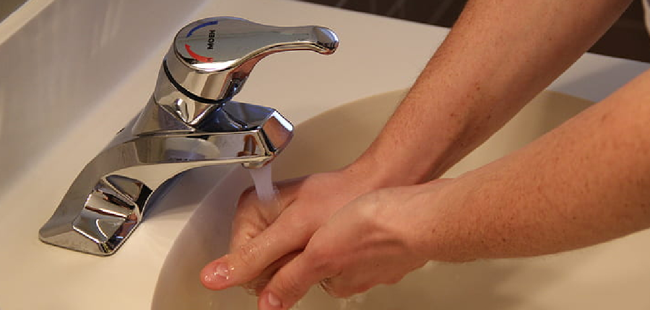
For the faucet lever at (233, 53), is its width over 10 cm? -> no
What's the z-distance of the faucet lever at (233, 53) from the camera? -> 64.2 cm
